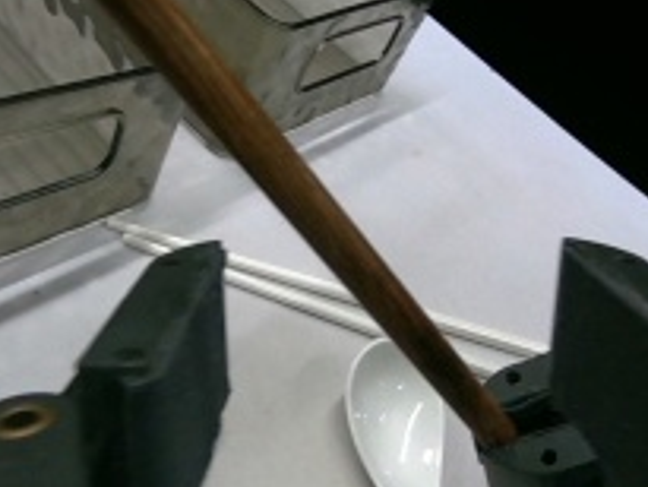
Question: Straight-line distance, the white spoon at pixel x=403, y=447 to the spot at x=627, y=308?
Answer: approximately 7.2 inches

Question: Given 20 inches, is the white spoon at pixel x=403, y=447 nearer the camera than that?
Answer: yes

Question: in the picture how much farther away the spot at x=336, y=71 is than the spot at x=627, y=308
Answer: approximately 10.6 inches

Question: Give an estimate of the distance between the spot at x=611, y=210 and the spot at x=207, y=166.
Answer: approximately 11.0 inches

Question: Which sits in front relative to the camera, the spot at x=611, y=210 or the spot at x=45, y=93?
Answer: the spot at x=45, y=93

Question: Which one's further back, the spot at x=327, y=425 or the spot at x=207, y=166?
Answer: the spot at x=207, y=166

